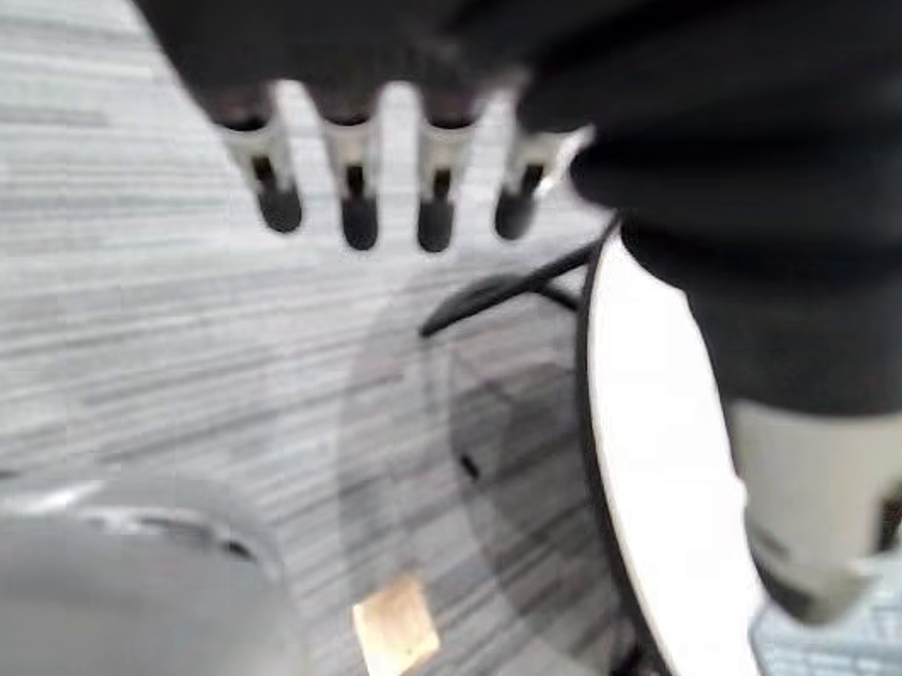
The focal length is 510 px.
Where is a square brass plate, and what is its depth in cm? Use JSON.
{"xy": [395, 629], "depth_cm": 64.6}
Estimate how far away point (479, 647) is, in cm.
71.6
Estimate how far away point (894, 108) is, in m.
0.04
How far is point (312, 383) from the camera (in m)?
0.68
